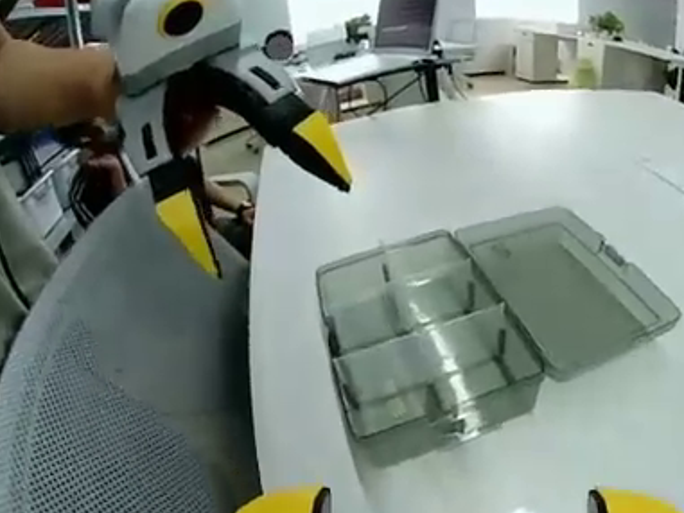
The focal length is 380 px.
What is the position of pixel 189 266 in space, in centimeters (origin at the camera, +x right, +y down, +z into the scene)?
(-16.0, 0.4, 37.4)

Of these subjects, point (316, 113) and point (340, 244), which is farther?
point (340, 244)

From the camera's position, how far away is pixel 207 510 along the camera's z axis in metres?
0.207

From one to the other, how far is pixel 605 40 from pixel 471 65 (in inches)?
72.07

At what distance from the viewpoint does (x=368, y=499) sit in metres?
0.192

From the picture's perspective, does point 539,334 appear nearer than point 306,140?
No

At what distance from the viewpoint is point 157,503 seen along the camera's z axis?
7.34 inches

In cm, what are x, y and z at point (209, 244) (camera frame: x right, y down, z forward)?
(-6.6, -0.8, 17.9)

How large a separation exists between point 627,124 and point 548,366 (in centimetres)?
71.8

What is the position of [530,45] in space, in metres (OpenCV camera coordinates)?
(1.991, -2.657, 3.648)

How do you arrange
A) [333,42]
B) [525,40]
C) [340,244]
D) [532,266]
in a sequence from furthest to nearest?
[525,40] → [333,42] → [340,244] → [532,266]

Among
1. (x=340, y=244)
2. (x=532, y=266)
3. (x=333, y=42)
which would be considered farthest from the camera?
(x=333, y=42)

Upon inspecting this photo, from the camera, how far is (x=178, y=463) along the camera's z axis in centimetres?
22.6

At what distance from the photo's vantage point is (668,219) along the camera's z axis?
32.5 centimetres

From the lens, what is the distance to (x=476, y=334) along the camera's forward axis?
0.228 meters

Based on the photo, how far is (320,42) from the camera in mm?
2546

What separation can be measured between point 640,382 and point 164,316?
0.391 meters

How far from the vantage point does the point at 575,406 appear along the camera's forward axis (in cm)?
19.7

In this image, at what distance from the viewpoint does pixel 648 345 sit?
0.694 feet

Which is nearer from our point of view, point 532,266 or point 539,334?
point 539,334

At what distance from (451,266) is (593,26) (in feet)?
15.198

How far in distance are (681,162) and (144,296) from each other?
772 mm

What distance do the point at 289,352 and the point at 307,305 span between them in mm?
54
